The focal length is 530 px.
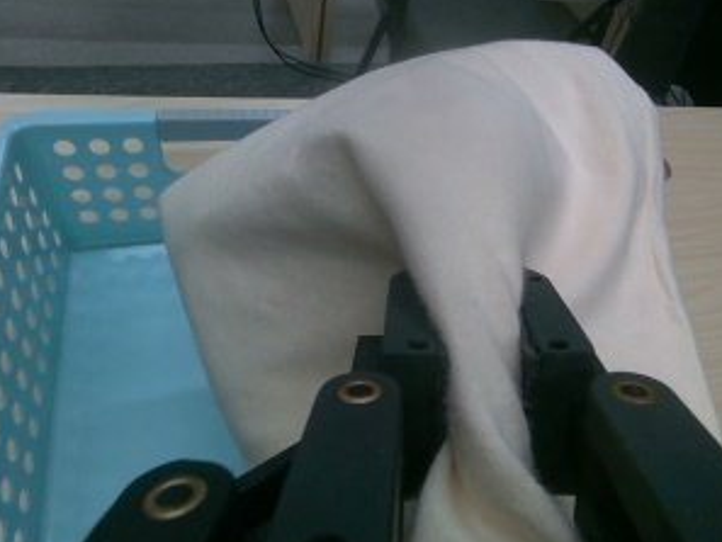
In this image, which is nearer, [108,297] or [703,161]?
[108,297]

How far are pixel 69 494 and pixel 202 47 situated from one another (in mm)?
1554

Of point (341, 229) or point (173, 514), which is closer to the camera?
point (173, 514)

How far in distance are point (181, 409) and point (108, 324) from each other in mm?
64

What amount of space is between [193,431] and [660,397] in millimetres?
240

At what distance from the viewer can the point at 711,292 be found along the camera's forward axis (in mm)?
374

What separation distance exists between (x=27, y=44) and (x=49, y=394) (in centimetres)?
154.1

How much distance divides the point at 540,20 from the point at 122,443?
1.174 meters

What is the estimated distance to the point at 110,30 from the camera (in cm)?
149.6

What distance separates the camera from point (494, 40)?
3.366 ft

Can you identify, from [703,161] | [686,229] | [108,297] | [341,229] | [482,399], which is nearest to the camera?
[482,399]

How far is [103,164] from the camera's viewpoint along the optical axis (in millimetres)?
285

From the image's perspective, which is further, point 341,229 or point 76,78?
point 76,78

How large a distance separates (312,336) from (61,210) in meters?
0.229

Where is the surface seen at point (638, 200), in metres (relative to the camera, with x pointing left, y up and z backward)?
(-0.088, 0.022, -0.159)

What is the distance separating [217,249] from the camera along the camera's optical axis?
0.150 meters

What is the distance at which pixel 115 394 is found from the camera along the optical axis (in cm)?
27.1

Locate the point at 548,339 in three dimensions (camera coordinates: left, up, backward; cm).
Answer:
(-2.9, -1.1, -7.9)

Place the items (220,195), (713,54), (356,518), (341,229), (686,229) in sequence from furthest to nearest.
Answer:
(713,54) > (686,229) > (220,195) > (341,229) > (356,518)

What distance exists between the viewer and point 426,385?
0.079 meters

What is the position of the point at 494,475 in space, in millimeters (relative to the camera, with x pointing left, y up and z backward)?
(-19, -29, -74)

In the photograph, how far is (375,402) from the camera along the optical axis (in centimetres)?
7.1

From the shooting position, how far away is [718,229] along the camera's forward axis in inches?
16.55
